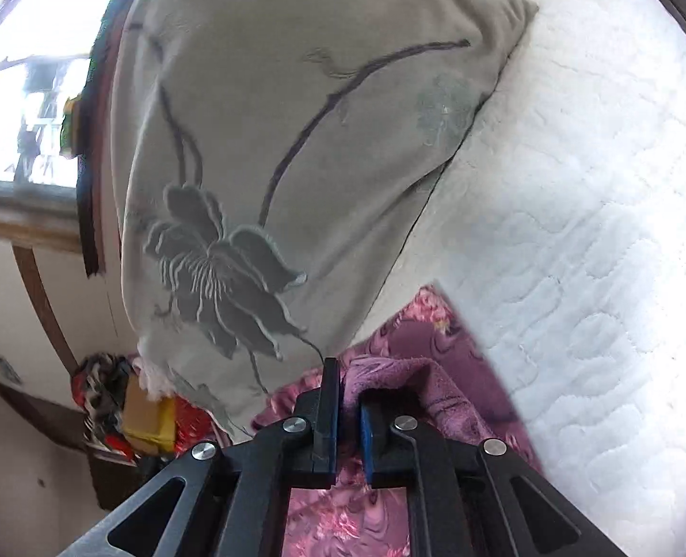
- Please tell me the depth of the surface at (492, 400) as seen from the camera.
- 0.110 metres.
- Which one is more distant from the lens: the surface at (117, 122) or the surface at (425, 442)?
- The surface at (117, 122).
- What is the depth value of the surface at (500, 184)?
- 0.134 metres.
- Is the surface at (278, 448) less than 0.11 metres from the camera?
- Yes.
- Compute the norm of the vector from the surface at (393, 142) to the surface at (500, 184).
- 0.065 metres.
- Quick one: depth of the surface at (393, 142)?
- 0.156 metres.
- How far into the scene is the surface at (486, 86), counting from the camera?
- 0.137 metres.
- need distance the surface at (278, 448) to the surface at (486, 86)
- 0.207 metres.
